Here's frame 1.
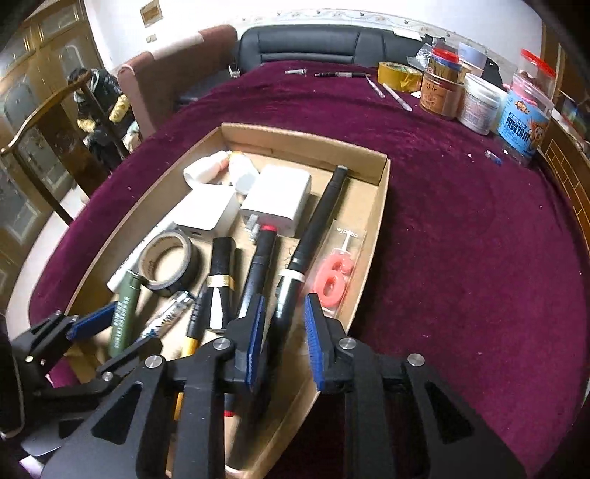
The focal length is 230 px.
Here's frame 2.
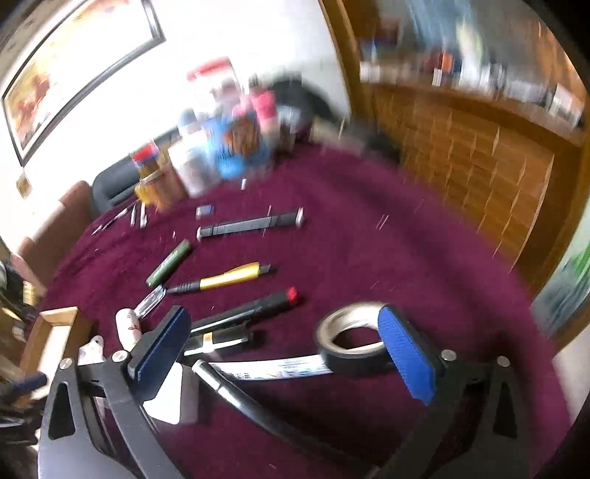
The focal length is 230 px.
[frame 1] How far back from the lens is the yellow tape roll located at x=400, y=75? 345 millimeters.
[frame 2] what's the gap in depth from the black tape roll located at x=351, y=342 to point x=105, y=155 1162 millimeters.
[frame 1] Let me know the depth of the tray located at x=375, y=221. 159 millimeters.
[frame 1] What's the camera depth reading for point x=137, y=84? 794 millimeters.
